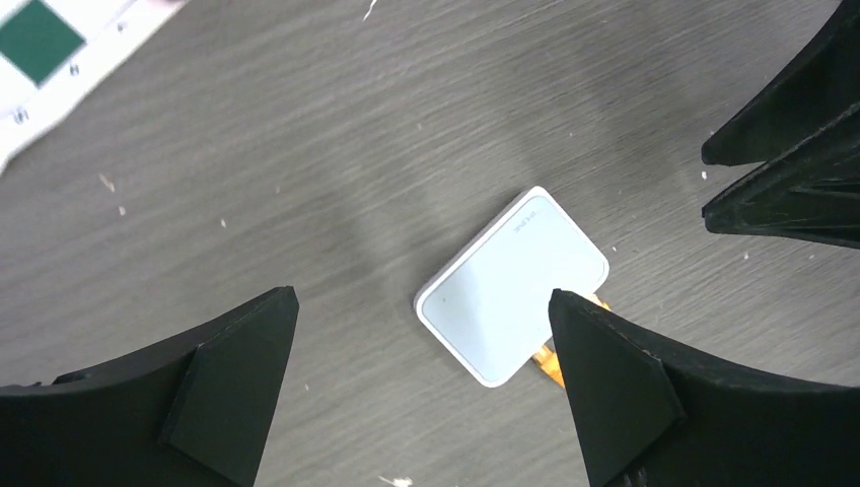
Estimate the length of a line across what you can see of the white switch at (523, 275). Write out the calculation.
Physical size ~ 10.3 cm
Edge pixels: (448, 349), (576, 225)
Size in the image = sqrt((576 - 448)**2 + (349 - 225)**2) = 178 px
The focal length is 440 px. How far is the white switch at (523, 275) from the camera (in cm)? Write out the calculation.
Distance from the camera = focal length * physical size / size in the image = 440 * 10.3 / 178 = 25.5 cm
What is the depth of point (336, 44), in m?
0.26
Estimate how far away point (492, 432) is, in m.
0.27
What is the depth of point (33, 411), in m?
0.05
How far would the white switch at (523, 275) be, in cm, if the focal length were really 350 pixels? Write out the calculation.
Distance from the camera = focal length * physical size / size in the image = 350 * 10.3 / 178 = 20.3 cm
